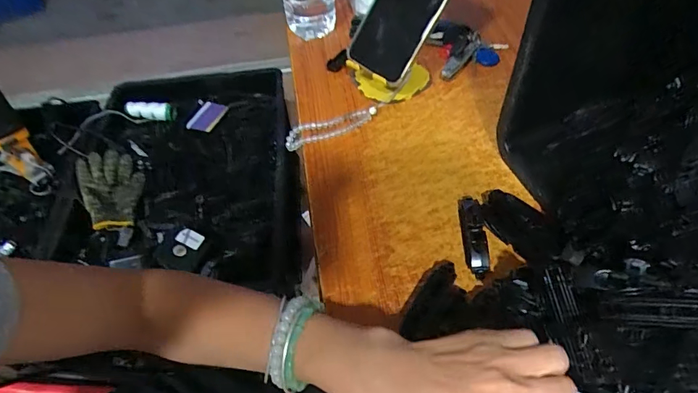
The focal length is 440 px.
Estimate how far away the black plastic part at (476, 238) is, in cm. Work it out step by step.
Edge pixels: (467, 196), (481, 280)
True size ≈ 7.7 cm
Apparent size = √((481 − 467)² + (280 − 196)²) = 85 px
Distance from the camera = focal length × true size / apparent size = 440 × 7.7 / 85 = 39.9 cm
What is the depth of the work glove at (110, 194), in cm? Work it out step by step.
Edge pixels: (110, 149), (110, 228)
True size ≈ 16.0 cm
Apparent size = 228 − 149 = 79 px
Distance from the camera = focal length × true size / apparent size = 440 × 16.0 / 79 = 89.1 cm
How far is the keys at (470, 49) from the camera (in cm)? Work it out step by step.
Edge pixels: (430, 44), (506, 44)
True size ≈ 10.0 cm
Apparent size = 506 − 430 = 76 px
Distance from the camera = focal length × true size / apparent size = 440 × 10.0 / 76 = 57.9 cm
